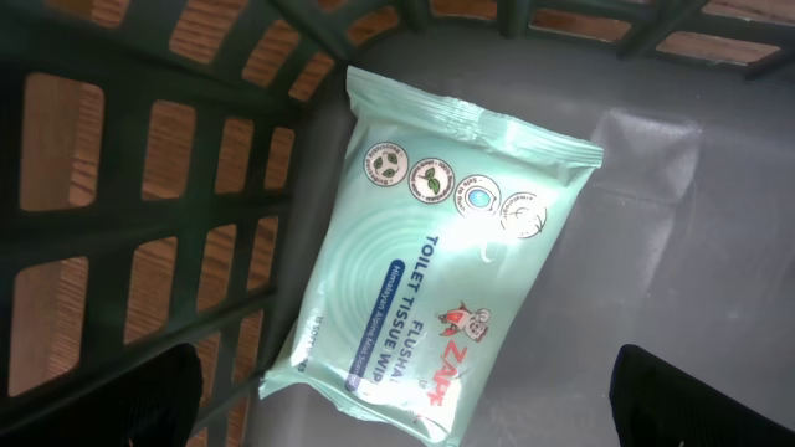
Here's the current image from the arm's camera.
| the pale green tissue packet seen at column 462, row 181 distance from viewpoint | 12.9 cm. |
| up/down move to align with the pale green tissue packet (tool frame) | Up 2.8 cm. |
| left or right from the jaws to the pale green tissue packet | Right. |
